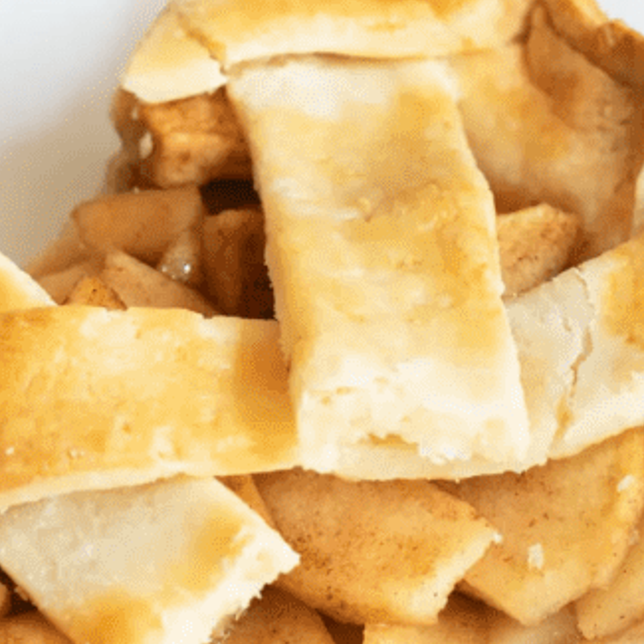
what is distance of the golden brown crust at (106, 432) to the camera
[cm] 33.7
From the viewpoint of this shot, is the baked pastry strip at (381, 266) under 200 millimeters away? no
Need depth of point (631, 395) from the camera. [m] 0.347
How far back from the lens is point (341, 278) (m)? 0.347
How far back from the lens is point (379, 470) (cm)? 34.0
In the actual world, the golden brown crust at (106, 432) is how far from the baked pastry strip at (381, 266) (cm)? 3.6
